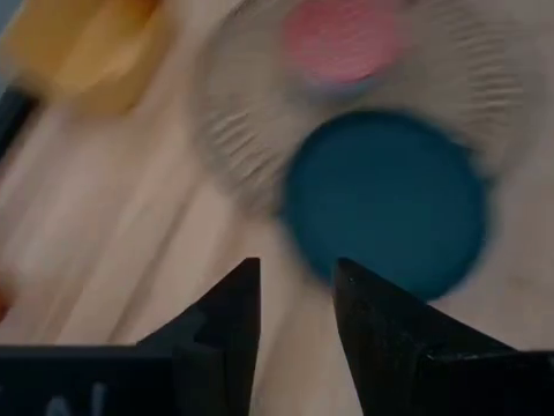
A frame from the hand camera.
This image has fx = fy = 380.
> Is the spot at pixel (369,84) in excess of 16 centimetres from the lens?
Yes
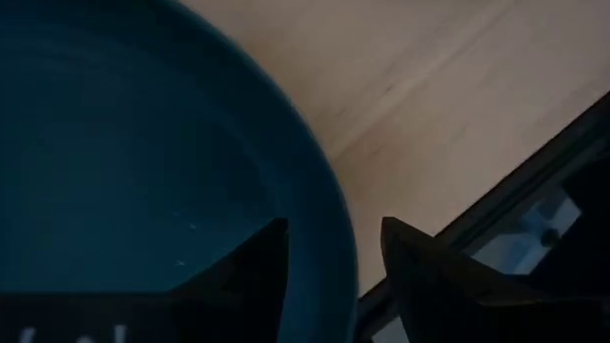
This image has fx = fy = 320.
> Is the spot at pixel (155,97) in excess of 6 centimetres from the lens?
Yes
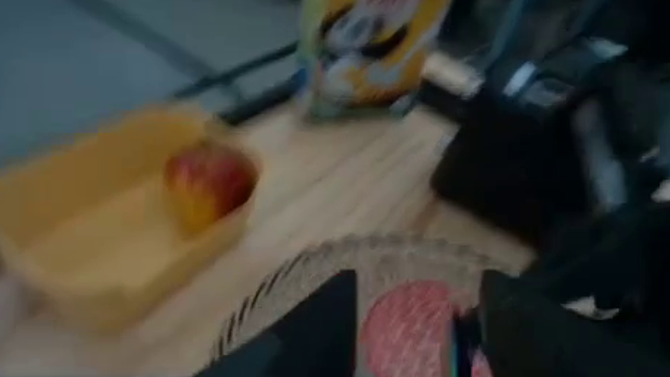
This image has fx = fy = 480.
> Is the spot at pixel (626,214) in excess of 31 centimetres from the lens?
No
